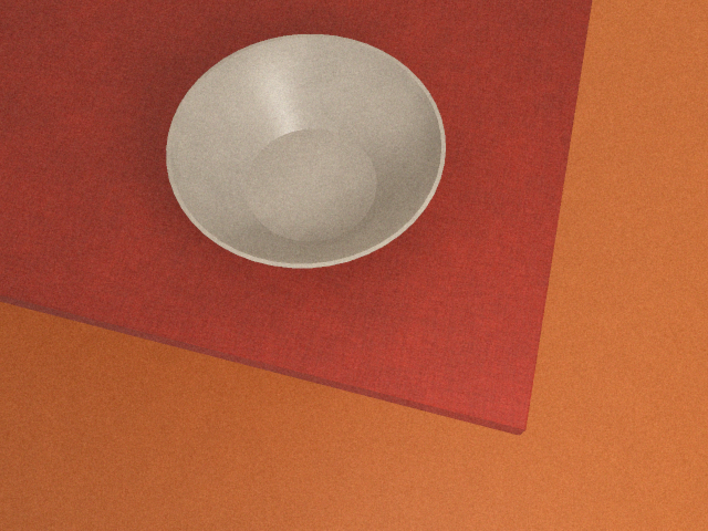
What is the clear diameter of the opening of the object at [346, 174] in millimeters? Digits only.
247
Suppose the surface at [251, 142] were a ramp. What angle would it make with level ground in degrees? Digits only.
46
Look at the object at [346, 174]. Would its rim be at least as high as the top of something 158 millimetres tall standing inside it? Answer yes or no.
No
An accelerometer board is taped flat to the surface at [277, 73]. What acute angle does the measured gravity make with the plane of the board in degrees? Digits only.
37
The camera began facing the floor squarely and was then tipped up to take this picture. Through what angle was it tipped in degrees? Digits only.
24
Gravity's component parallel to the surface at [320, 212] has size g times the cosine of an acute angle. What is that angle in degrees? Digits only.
90
